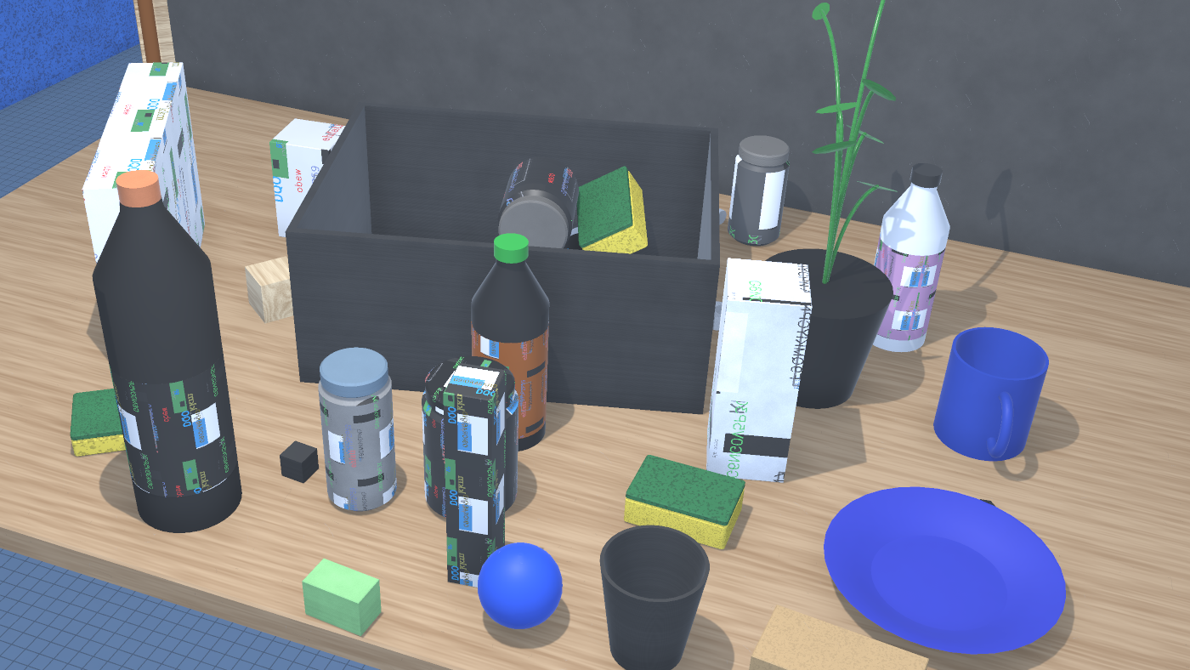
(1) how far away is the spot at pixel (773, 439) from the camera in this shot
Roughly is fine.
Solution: 116 cm
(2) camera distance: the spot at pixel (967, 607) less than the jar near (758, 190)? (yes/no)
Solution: Yes
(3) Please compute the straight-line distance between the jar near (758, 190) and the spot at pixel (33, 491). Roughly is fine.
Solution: 84 cm
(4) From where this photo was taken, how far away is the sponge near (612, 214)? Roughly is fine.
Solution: 136 cm
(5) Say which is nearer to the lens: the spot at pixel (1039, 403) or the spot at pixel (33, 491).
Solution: The spot at pixel (33, 491)
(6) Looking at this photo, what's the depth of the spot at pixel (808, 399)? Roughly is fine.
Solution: 128 cm
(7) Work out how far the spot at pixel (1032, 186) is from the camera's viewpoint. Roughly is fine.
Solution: 152 cm
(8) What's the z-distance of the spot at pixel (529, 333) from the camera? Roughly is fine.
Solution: 114 cm
